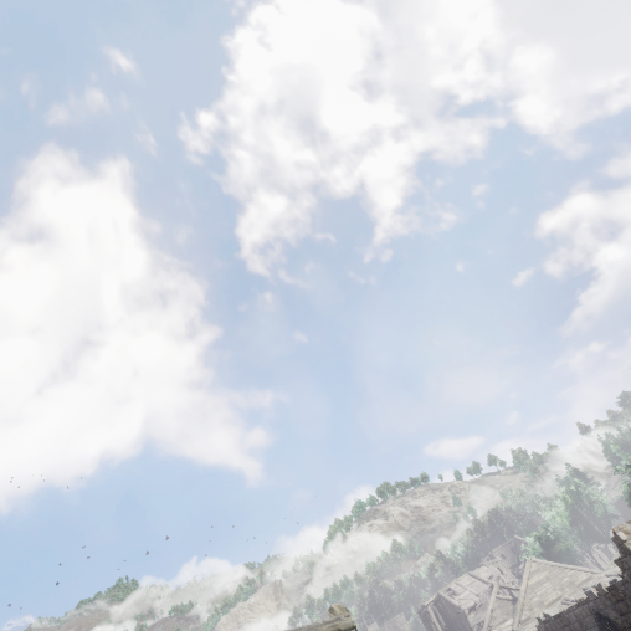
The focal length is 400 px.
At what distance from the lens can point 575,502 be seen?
134 ft

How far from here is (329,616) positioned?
29.8 ft

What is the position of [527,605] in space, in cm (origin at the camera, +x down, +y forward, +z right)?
(2183, 2840, 1581)

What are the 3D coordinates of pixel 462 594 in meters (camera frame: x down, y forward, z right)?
(32.96, 44.65, 17.26)

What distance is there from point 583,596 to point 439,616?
41094mm

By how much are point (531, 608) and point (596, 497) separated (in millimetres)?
19218

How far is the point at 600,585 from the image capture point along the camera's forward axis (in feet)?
52.4

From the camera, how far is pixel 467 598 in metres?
43.2

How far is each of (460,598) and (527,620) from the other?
62.1 feet

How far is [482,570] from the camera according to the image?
4792 cm

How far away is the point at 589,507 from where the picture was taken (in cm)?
3931

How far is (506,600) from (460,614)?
5976mm

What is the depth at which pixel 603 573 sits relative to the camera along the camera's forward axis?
29497 millimetres

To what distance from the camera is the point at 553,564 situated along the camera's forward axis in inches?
1184

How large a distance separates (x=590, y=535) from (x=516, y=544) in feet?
74.7

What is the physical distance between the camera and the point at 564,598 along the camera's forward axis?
92.8ft

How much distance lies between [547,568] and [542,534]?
1299cm

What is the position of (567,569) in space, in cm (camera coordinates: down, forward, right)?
(1999, 2982, 1959)
